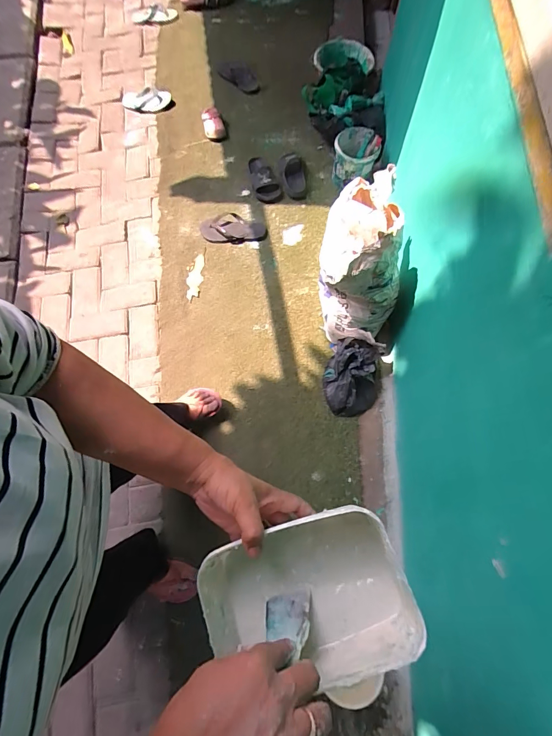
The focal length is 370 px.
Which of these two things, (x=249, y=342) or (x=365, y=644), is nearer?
(x=365, y=644)

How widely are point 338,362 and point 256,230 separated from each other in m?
0.67

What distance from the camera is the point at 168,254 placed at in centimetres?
150.4

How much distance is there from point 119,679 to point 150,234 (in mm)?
1518

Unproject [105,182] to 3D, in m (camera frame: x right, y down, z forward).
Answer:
(-0.801, -0.871, 1.732)

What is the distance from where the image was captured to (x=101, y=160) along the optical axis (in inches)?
72.28

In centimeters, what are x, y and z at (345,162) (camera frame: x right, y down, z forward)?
(27.3, -81.1, 145.8)

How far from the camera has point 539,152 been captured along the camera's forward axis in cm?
54.5

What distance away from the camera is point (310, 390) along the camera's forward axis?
1.22 meters

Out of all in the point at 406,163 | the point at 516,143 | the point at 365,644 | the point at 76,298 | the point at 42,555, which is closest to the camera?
the point at 42,555

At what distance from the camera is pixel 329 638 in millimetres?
395

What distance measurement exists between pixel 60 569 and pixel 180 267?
133.7cm

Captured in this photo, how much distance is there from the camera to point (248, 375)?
49.36 inches

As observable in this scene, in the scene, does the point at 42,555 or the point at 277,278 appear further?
the point at 277,278

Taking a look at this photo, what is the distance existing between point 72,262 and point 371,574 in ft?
5.30

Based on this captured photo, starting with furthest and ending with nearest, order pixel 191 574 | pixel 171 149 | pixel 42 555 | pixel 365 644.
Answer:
pixel 171 149
pixel 191 574
pixel 365 644
pixel 42 555

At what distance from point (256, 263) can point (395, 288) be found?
1.919 feet

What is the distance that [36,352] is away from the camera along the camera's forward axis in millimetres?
332

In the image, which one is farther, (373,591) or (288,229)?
(288,229)

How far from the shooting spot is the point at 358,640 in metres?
0.39

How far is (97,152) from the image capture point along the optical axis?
1.86 m

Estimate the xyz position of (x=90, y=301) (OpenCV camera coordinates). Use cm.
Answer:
(-73.3, -26.4, 145.7)

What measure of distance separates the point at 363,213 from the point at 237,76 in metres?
1.81
